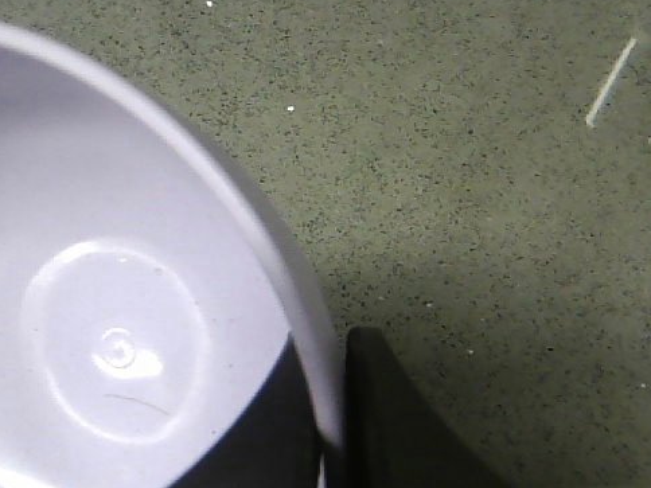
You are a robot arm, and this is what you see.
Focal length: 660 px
The camera is separated from the surface at (120, 276) by 0.166m.
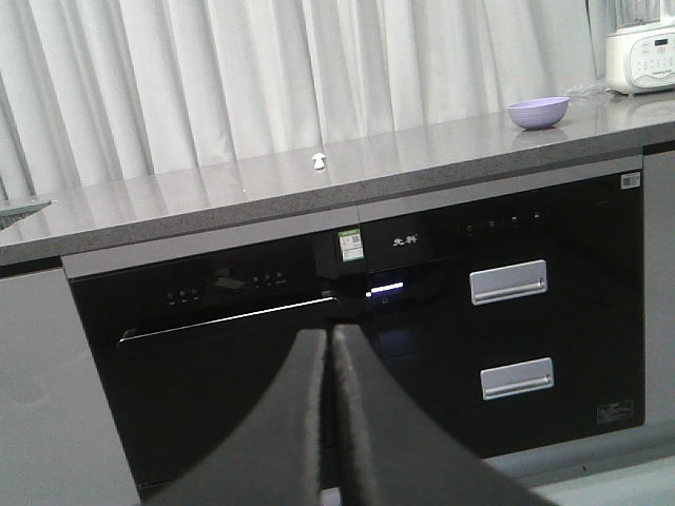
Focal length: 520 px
The camera is separated from the surface at (355, 106) by 1.614m.
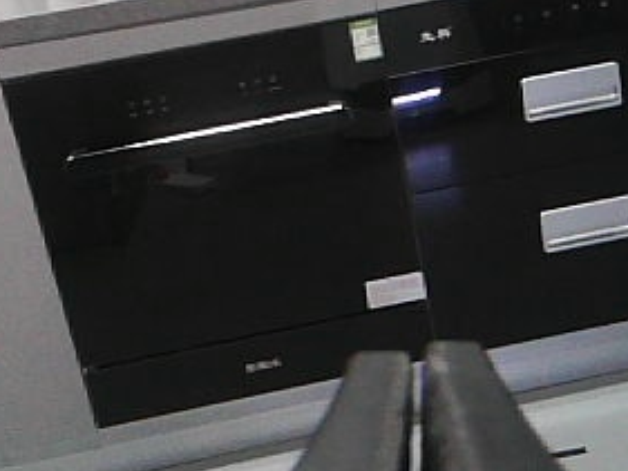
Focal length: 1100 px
The camera is separated from the surface at (195, 103) by 1.734m.
